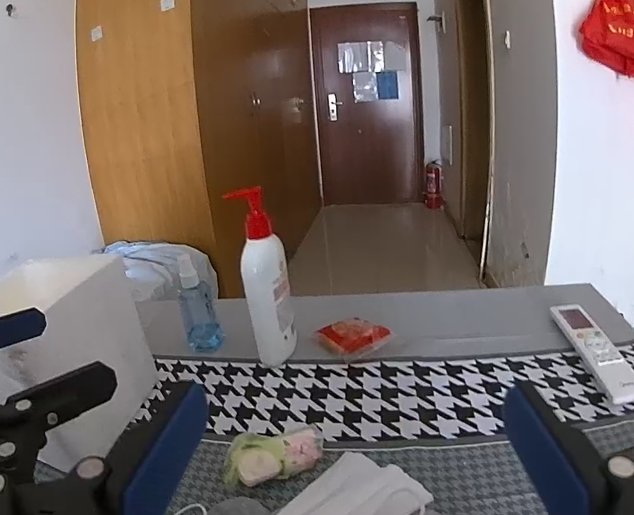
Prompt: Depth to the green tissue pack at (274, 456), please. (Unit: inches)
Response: 11.0 in

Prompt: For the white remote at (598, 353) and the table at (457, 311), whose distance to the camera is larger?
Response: the table

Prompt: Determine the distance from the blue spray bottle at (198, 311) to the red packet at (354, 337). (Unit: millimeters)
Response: 190 mm

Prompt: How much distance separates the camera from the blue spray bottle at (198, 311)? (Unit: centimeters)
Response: 46.1 cm

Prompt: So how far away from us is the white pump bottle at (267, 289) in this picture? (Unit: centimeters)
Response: 40.3 cm

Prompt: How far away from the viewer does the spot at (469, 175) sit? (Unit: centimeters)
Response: 258.1 cm

